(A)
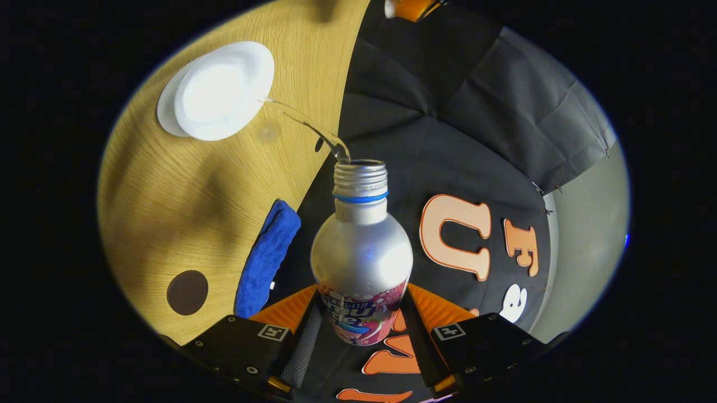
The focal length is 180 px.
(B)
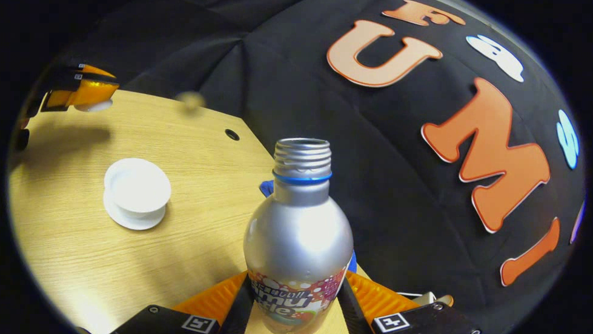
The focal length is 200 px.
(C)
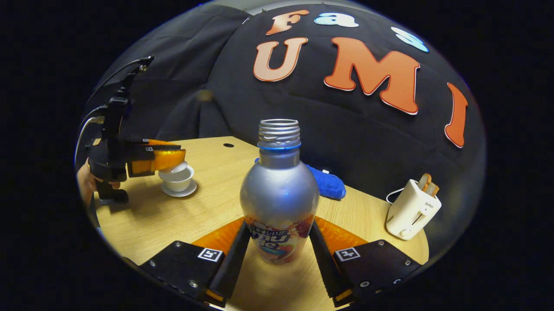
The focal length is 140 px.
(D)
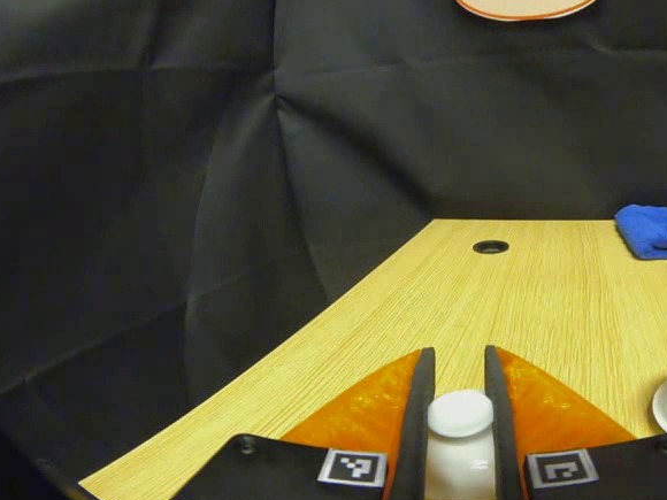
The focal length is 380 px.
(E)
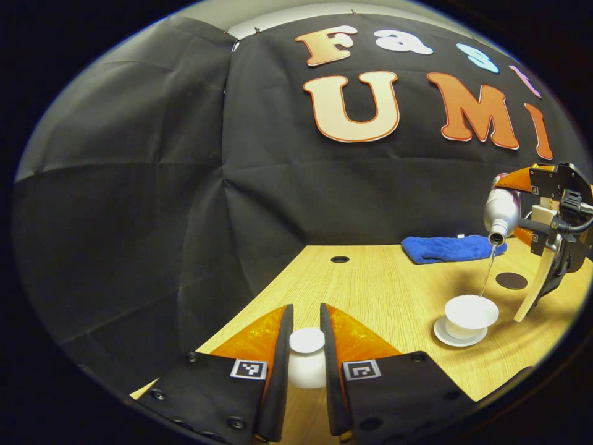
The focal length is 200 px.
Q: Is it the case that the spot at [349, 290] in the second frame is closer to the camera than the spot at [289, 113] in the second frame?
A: Yes
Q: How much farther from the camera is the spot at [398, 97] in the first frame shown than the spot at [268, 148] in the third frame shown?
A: 21.4 inches
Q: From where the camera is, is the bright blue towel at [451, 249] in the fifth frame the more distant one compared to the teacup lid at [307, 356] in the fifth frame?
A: Yes
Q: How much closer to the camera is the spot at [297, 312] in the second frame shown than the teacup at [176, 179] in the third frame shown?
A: 5.7 inches
